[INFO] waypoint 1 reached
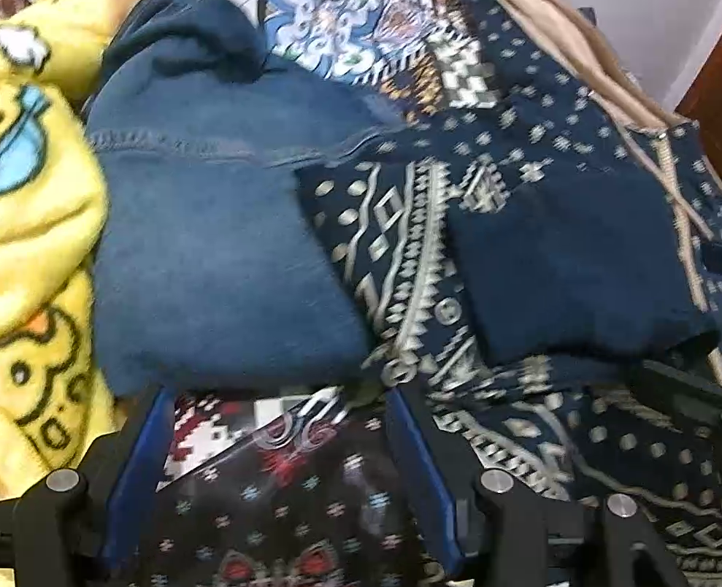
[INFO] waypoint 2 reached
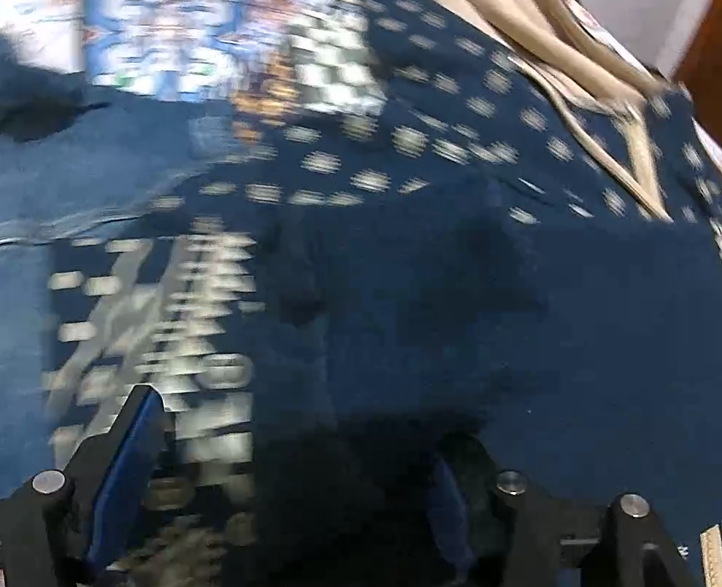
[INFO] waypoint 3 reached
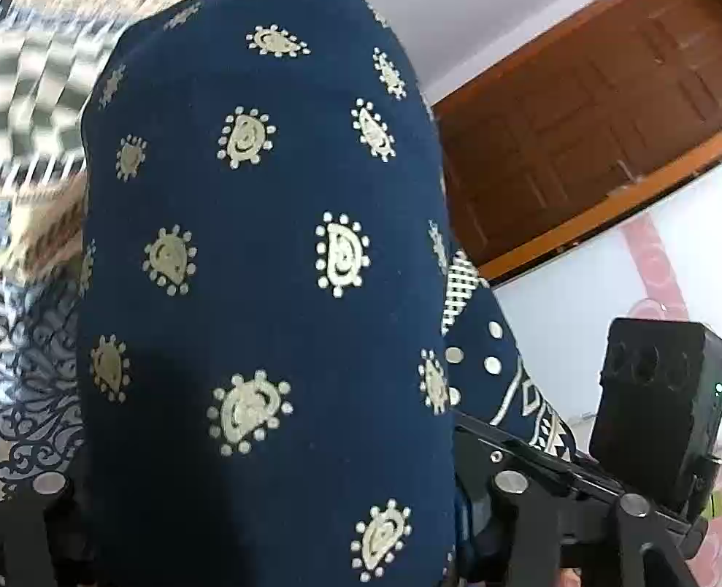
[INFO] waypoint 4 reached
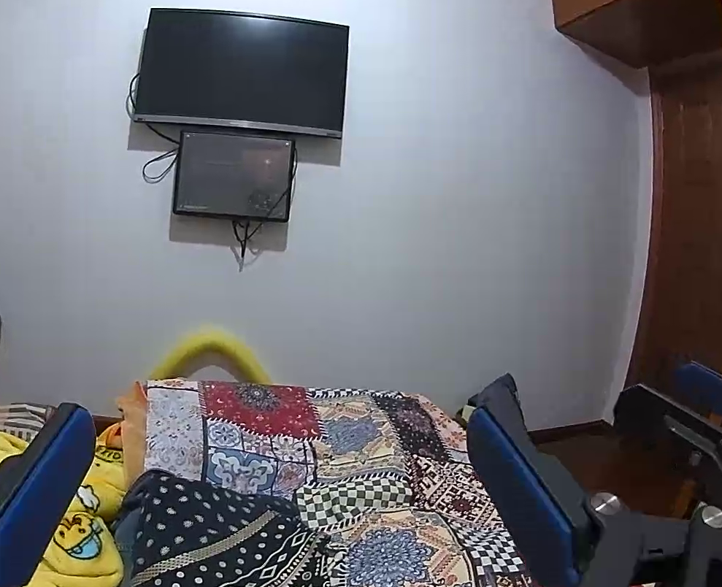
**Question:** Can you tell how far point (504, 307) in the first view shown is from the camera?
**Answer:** 20.5 cm

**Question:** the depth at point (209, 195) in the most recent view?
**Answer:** 136.9 cm

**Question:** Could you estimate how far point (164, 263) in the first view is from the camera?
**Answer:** 19.2 cm

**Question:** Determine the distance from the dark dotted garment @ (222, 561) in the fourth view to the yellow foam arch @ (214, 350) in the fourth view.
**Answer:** 116.9 cm

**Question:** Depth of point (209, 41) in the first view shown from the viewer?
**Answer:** 25.1 cm

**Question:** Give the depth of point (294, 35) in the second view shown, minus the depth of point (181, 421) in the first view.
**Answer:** 6.2 cm

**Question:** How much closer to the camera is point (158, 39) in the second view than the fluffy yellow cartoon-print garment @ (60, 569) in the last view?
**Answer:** 8.4 cm

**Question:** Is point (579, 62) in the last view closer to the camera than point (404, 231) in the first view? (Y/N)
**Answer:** N

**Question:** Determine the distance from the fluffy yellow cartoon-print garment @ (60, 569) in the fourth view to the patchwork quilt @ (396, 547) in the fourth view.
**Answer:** 42.7 cm

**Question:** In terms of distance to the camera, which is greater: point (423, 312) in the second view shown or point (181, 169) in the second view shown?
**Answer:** point (181, 169) in the second view shown

